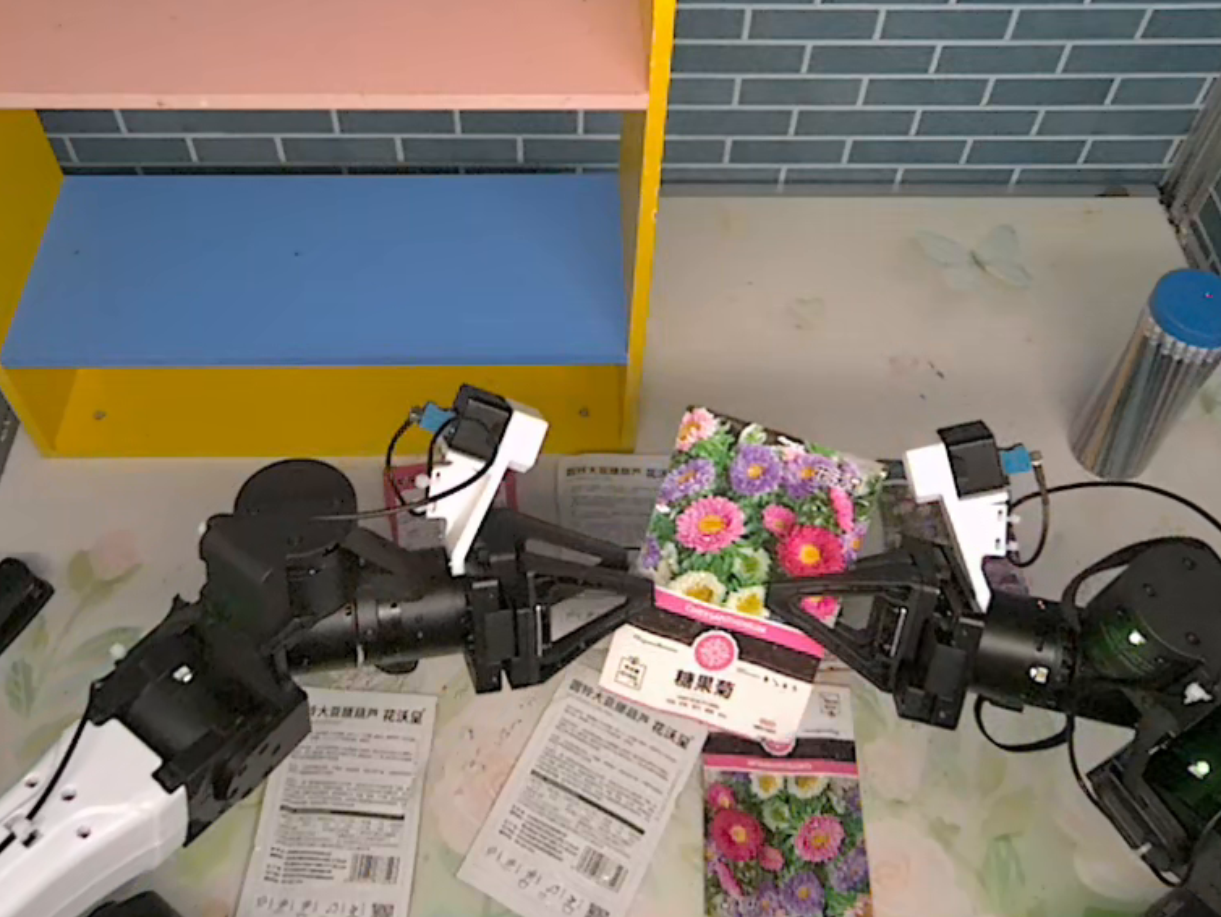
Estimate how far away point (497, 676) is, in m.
0.601
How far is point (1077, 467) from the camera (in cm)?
103.0
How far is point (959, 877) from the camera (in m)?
0.822
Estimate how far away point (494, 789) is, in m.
0.854
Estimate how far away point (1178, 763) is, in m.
0.590
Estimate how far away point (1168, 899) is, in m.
0.697
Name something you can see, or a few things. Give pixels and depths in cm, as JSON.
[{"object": "steel bottle blue cap", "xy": [1166, 357], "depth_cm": 90.1}]
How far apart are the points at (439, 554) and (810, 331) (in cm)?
59.1
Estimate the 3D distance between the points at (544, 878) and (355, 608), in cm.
32.2
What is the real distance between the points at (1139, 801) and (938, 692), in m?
0.106
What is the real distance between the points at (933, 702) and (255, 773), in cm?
33.4
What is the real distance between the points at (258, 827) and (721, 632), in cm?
39.3
